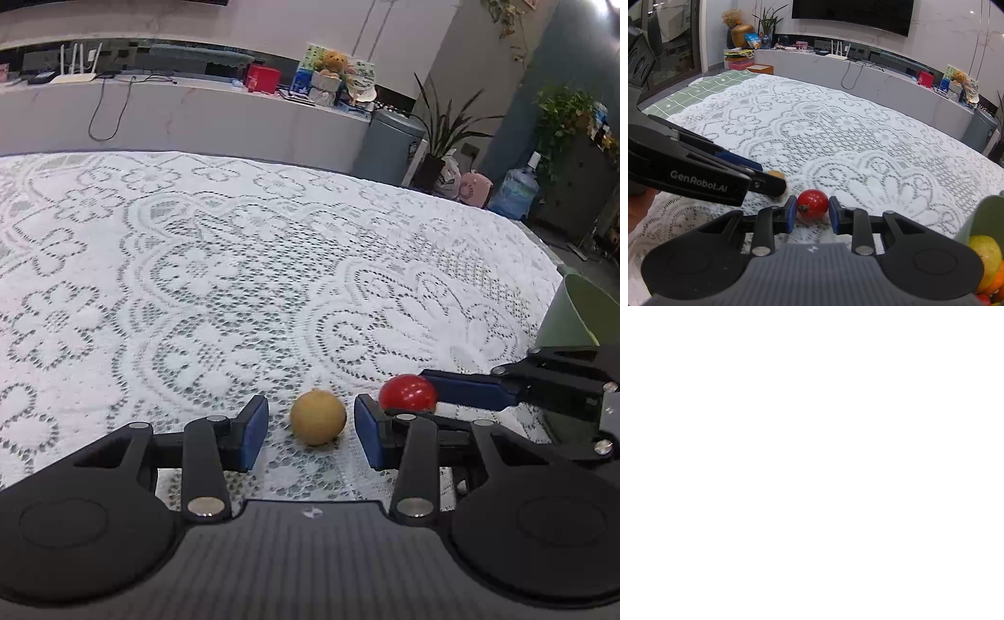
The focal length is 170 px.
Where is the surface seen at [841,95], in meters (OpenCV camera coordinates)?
(0.072, -0.159, 0.424)

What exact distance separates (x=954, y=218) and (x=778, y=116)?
1.089 feet

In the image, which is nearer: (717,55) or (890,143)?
(890,143)

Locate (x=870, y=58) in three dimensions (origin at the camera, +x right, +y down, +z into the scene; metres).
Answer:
(0.584, -1.018, 1.521)

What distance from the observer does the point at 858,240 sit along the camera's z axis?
64 millimetres

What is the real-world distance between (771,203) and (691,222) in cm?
9.3

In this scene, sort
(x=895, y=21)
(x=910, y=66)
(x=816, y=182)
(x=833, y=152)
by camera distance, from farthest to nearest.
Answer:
(x=910, y=66) > (x=895, y=21) > (x=833, y=152) > (x=816, y=182)

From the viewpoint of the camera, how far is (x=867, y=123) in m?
0.328

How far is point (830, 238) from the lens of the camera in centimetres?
15.6

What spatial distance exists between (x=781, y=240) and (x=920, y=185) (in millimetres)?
199

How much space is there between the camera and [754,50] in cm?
176.1

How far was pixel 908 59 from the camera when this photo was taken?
133.6 cm

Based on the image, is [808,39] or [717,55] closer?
[808,39]

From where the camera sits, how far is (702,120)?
28.7cm

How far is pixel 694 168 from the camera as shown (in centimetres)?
7.0

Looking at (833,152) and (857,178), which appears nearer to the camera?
(857,178)

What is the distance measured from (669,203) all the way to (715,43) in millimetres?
2802

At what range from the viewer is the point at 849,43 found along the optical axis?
4.877 feet

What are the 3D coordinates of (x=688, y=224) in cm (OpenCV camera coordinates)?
(-13.1, 6.9, 14.1)

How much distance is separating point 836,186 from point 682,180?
16.6cm

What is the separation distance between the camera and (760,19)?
1626 mm

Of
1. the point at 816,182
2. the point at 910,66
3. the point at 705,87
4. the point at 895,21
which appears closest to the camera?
the point at 816,182

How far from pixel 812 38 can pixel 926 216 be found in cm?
207.1
